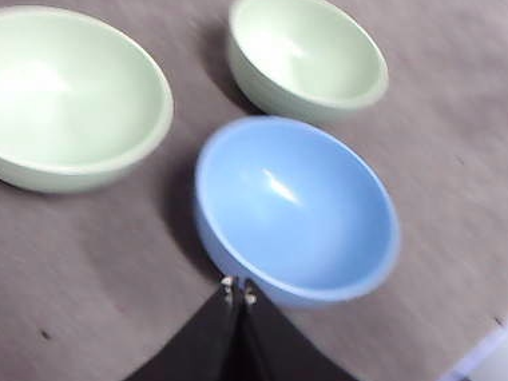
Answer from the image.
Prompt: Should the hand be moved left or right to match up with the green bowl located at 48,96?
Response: Left

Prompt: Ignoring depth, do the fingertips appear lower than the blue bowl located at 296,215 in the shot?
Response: Yep

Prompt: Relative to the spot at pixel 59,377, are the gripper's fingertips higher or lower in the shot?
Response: Higher

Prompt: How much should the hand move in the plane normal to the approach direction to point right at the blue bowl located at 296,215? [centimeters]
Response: Right 4.2 centimeters, down 10.8 centimeters

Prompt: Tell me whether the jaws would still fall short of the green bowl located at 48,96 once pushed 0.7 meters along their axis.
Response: Nope

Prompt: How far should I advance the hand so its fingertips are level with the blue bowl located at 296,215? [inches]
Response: 11.3 inches

